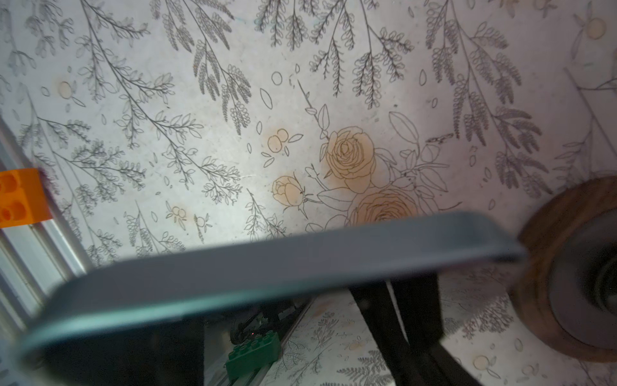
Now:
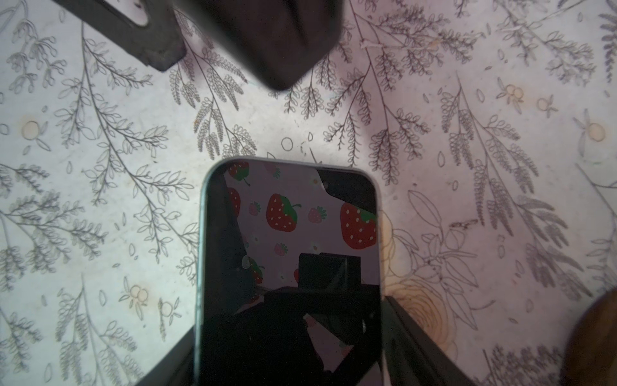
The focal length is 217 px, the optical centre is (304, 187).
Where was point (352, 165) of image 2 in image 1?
[337, 92]
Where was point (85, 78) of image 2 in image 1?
[92, 34]
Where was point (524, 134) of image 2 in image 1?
[514, 40]
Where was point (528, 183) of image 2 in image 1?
[509, 93]
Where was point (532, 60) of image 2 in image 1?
out of view
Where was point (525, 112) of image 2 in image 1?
[519, 14]
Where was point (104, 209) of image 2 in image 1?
[139, 151]
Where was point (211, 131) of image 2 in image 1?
[209, 73]
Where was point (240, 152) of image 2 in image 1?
[237, 91]
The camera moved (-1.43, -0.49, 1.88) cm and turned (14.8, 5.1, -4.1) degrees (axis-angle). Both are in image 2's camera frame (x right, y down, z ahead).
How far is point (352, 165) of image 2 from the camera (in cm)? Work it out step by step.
In image 1: (337, 92)
Lens distortion: small
Without the rotation = (337, 92) rotated by (-14.8, -5.1, 4.1) degrees = (320, 155)
Disparity in x = 320 − 352 = -32 px
Pixels from centre = 320 − 304 = 16 px
Depth = (focal length × move right − pixels from centre × move ahead) ÷ disparity = (217 × (-1.43) − 16 × 1.88) ÷ (-32) = (-310.31 − 30.08) ÷ (-32) = -340.39 ÷ (-32) = 10.6 cm
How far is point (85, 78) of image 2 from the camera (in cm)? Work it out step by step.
In image 1: (92, 34)
Lens distortion: small, but non-square pixels can throw off triangulation
Depth by eye ≈ 11.1 cm
